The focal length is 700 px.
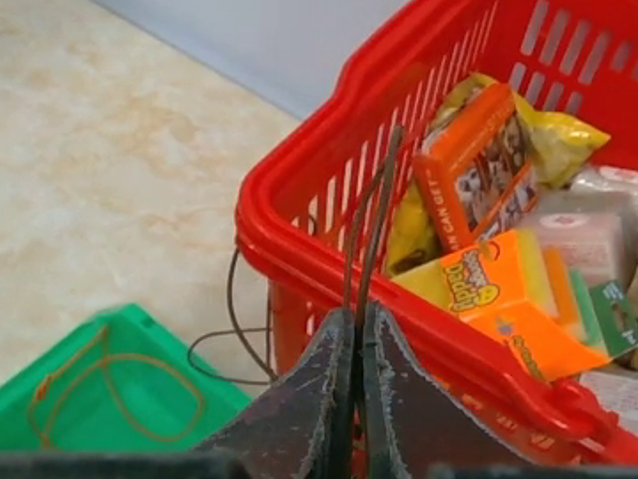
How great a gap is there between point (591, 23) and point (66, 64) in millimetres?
460

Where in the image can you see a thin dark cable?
[385, 187]

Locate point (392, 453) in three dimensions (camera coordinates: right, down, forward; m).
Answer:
(0.008, 0.024, 0.077)

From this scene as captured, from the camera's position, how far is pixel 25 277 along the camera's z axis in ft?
1.668

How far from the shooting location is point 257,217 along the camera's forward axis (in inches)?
10.19

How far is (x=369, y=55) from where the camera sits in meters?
0.330

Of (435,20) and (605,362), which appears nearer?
(435,20)

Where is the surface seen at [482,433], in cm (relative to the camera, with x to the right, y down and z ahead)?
(2.0, 2.4, 8.4)

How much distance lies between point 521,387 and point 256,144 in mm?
437

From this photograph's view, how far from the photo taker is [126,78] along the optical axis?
652mm

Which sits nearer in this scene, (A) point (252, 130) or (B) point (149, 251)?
(B) point (149, 251)

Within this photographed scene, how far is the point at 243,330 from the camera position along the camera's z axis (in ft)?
1.654

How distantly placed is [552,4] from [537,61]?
0.138ft

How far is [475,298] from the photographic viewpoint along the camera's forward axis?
397 mm

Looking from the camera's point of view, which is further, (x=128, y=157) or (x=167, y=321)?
(x=128, y=157)

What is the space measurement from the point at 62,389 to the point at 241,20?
369 millimetres

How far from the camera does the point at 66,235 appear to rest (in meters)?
0.536

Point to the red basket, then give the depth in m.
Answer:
(344,181), 0.339 m

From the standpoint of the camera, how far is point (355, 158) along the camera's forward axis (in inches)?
13.13
